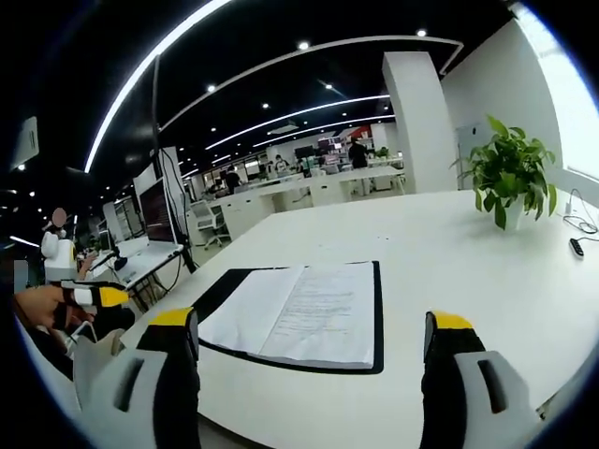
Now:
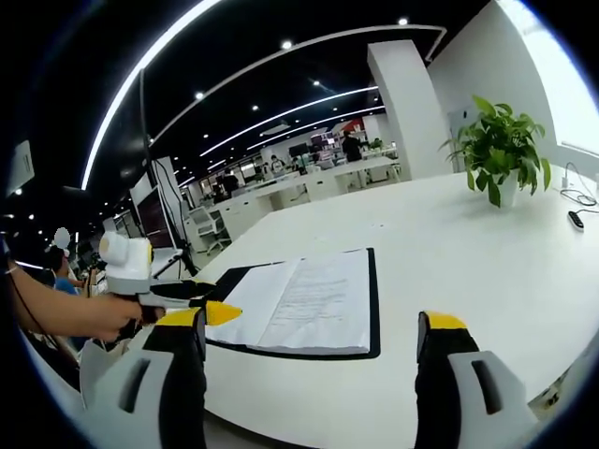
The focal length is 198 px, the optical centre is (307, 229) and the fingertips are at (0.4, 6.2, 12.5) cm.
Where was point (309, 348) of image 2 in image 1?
[313, 361]
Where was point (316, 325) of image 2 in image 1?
[321, 338]
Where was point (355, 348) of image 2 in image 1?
[359, 363]
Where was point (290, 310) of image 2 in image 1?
[294, 319]
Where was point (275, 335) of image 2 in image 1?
[278, 344]
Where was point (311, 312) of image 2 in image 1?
[315, 324]
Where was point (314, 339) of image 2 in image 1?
[318, 351]
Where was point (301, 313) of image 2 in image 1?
[305, 324]
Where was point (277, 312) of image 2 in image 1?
[280, 321]
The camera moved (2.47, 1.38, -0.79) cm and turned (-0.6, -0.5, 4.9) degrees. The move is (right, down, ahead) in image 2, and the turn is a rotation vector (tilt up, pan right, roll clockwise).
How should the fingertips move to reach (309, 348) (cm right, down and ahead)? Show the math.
In image 1: (313, 361)
Lens distortion: too large to triangulate
Estimated depth ≈ 25.9 cm
Right of the camera ≈ 0.2 cm
Down from the camera ≈ 17.9 cm
Offset = (right, down, depth) - fingertips = (0.2, 17.9, 25.9) - (0.4, 6.2, 12.5) = (-0.2, 11.7, 13.4) cm
Between the fingers? no
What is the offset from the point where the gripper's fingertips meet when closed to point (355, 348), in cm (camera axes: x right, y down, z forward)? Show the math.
In image 1: (359, 363)
Lens distortion: too large to triangulate
Estimated depth ≈ 23.7 cm
Right of the camera ≈ 6.7 cm
Down from the camera ≈ 16.7 cm
Offset = (right, down, depth) - fingertips = (6.7, 16.7, 23.7) - (0.4, 6.2, 12.5) = (6.3, 10.5, 11.2) cm
Between the fingers? no
